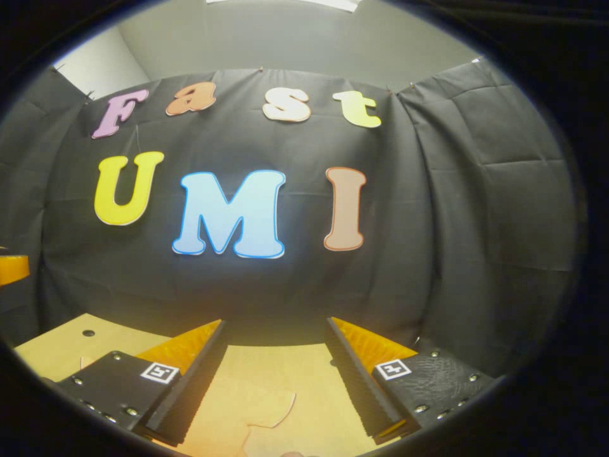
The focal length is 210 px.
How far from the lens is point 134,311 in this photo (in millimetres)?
489

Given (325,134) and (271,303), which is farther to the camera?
(325,134)

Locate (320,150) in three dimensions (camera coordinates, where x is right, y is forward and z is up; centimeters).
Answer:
(6.9, 71.8, 33.2)

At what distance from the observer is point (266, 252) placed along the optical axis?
24.23 inches

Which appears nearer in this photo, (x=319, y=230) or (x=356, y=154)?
(x=319, y=230)

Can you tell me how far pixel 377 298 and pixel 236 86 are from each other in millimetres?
1235

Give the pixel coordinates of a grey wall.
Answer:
[280, 38]

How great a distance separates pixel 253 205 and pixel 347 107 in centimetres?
73.2

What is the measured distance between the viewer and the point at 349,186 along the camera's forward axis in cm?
70.4

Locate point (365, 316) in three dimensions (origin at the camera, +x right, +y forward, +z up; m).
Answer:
(0.233, 0.659, -0.358)

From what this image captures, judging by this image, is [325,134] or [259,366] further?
[325,134]

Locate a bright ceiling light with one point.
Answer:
(337, 4)

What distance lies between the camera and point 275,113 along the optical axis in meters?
0.73

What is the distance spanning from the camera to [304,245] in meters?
0.65

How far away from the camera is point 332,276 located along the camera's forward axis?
656 millimetres

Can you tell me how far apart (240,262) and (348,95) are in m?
1.05

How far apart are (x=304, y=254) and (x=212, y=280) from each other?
31.2 cm

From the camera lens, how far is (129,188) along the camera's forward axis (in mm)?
535

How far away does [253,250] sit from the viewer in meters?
0.61
